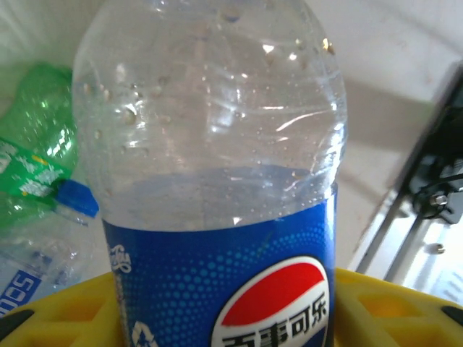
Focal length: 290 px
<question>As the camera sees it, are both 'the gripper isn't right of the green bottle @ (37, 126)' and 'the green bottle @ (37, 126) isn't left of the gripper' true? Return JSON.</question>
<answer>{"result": "no"}</answer>
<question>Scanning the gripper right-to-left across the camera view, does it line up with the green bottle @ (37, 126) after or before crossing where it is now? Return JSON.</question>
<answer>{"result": "after"}</answer>
